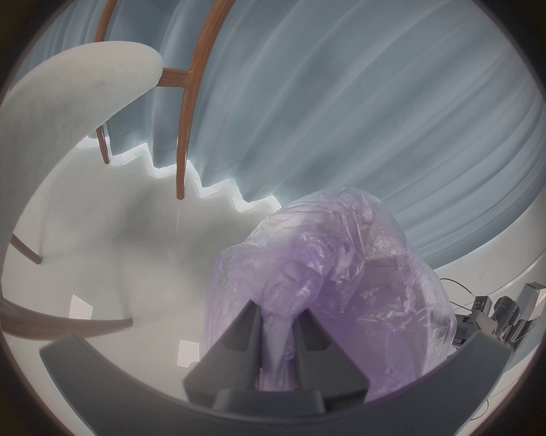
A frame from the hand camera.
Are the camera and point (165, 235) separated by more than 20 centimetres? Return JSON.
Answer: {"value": true}
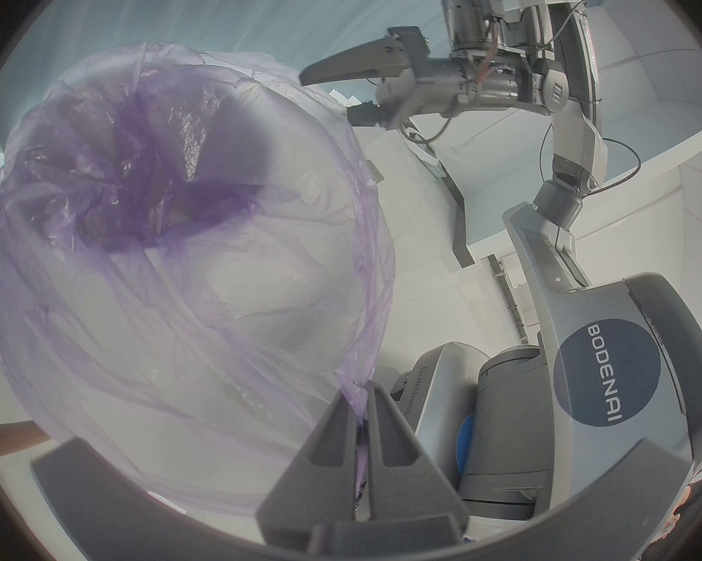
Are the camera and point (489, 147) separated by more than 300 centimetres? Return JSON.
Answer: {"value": false}
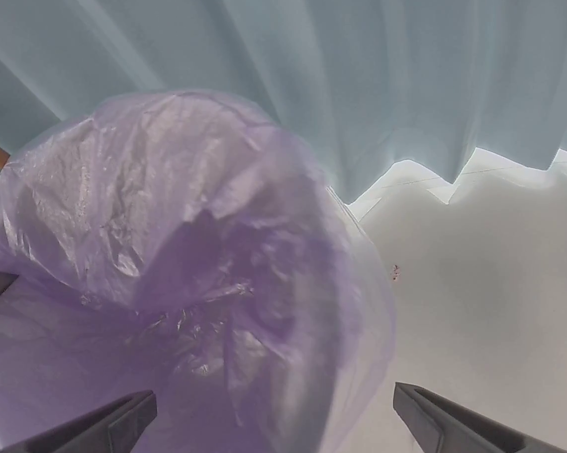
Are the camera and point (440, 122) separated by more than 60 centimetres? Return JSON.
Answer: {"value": false}
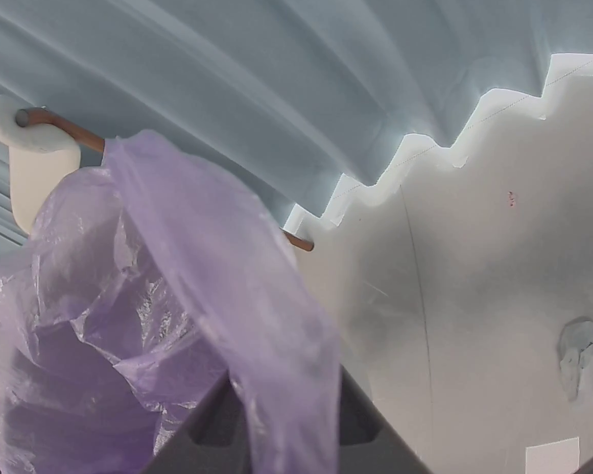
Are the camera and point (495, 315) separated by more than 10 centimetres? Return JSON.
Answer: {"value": true}
